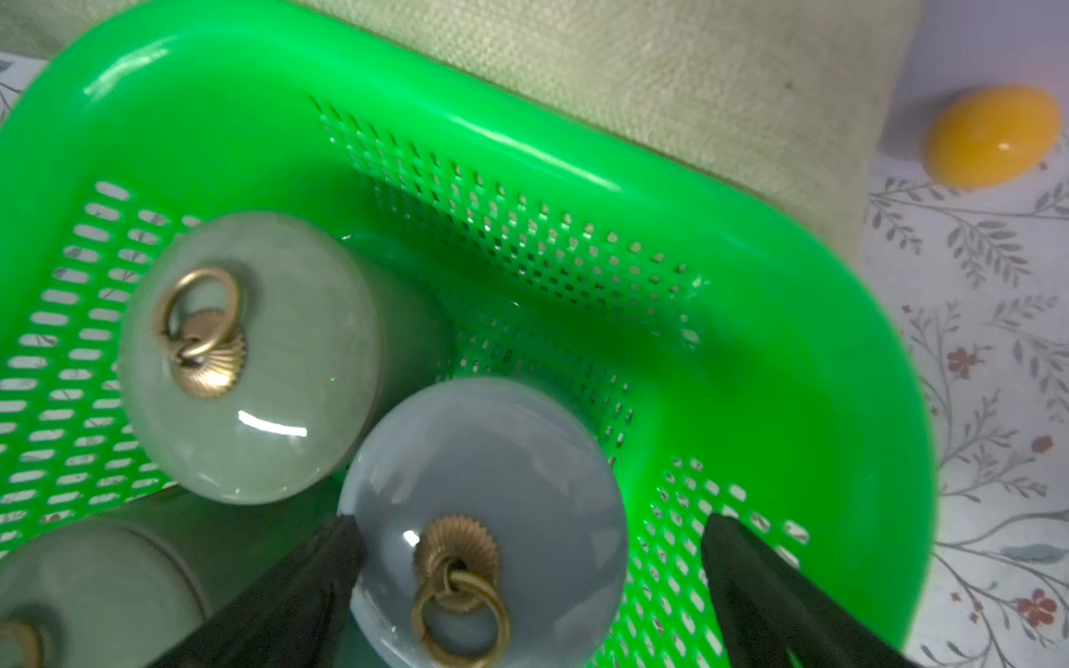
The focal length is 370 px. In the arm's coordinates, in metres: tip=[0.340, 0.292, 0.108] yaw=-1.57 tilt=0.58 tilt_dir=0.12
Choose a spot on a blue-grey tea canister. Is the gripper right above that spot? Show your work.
Blue-grey tea canister: pixel (490, 463)
Where the gripper would land: (532, 540)
Error right in the image ≈ -0.011 m
Error up in the image ≈ 0.018 m
Image right, in the arm's axes = (cos(yaw), sin(yaw)) = (cos(-1.57), sin(-1.57)) = (0.001, -1.000)
Image up, in the arm's axes = (-sin(yaw), cos(yaw)) = (1.000, 0.001)
Move = error right × image right + error up × image up = -0.011 × (0.001, -1.000) + 0.018 × (1.000, 0.001) = (0.018, 0.011) m
New position = tip + move = (0.340, 0.292) + (0.018, 0.011) = (0.358, 0.303) m
Length of the move = √(0.018² + 0.011²) = 0.021 m
Lined up (within 0.02 m)? 0.021 ≥ 0.02, so no
